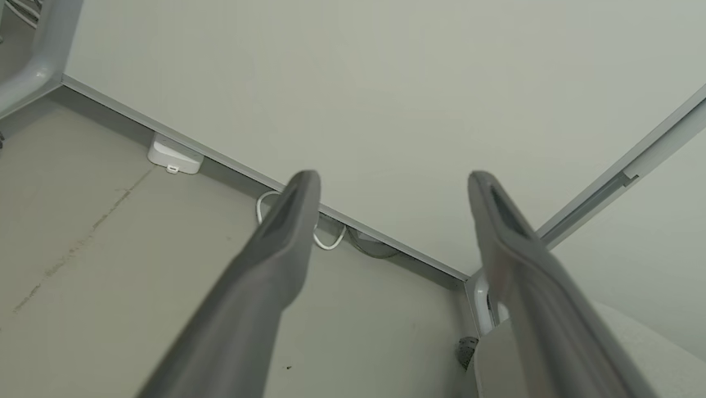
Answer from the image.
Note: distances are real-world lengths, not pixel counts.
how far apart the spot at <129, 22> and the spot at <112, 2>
Approximately 36mm.
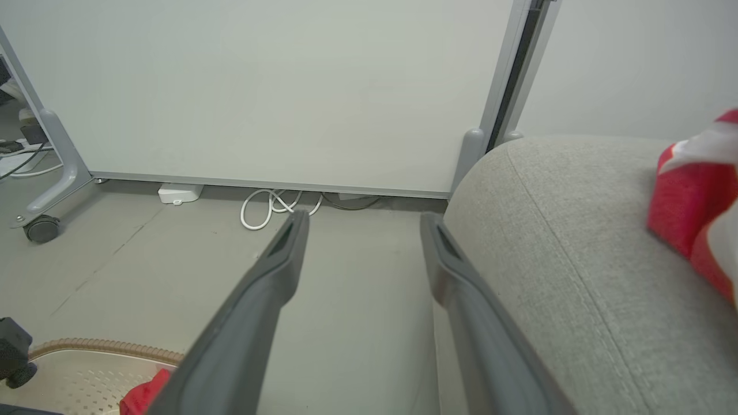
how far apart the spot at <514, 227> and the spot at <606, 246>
Approximately 63mm.
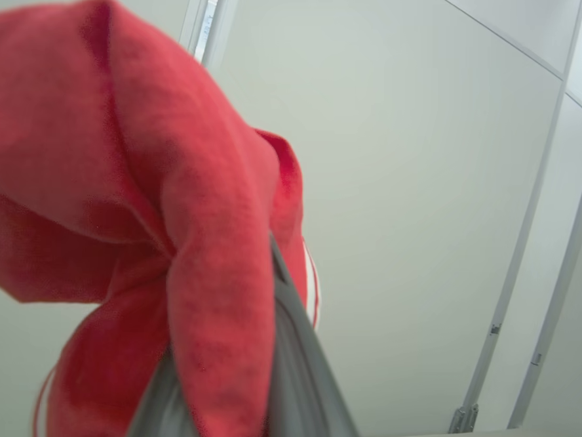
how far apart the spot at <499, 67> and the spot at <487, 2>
Approximately 161mm.
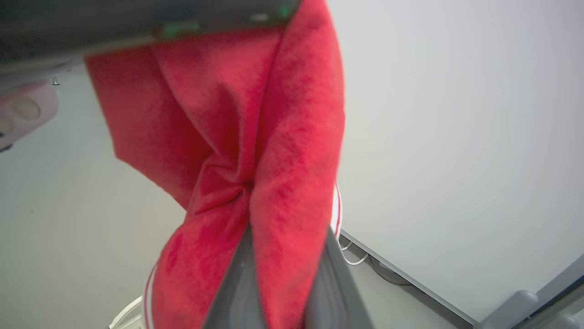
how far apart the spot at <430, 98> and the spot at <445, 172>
Approximately 178mm.
